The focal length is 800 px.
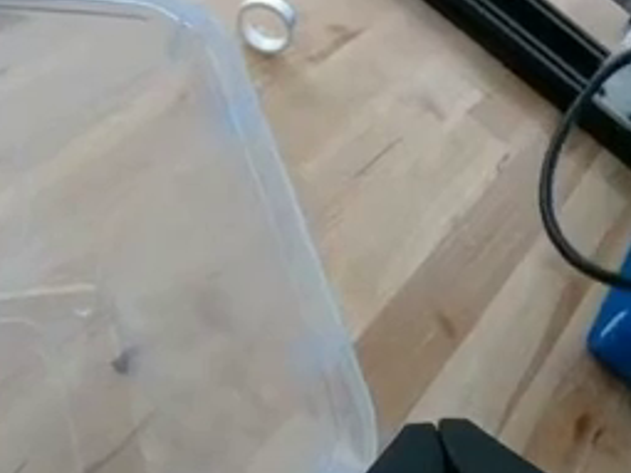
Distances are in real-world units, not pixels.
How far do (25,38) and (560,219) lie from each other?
335 millimetres

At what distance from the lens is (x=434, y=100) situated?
541mm

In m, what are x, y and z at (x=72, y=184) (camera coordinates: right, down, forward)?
(-0.118, -0.025, 0.407)

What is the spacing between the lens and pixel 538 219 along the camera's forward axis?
0.510 m

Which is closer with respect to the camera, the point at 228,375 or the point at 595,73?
the point at 228,375

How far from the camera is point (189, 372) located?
0.367 metres

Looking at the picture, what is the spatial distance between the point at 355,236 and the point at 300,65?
130 millimetres

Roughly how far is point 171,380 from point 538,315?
219 millimetres

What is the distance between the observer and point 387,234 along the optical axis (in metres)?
0.457

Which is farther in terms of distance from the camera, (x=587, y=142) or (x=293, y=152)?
(x=587, y=142)

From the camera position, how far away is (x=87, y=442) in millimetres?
333

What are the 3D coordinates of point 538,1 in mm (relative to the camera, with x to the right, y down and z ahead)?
(173, -180, 627)

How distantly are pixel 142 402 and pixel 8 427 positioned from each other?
0.179ft

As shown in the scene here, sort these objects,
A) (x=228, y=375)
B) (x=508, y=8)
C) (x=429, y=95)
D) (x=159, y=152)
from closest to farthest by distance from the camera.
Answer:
(x=228, y=375) < (x=159, y=152) < (x=429, y=95) < (x=508, y=8)

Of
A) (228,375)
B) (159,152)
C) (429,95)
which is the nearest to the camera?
(228,375)

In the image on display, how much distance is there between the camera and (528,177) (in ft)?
1.741

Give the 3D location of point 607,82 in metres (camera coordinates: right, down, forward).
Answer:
(0.214, -0.112, 0.586)

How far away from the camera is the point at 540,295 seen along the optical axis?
470 millimetres

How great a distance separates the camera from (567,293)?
1.570 feet

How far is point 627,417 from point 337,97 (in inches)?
10.18

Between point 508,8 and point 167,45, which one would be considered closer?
point 167,45

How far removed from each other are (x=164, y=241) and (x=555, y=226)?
0.802 ft

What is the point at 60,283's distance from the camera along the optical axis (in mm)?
373
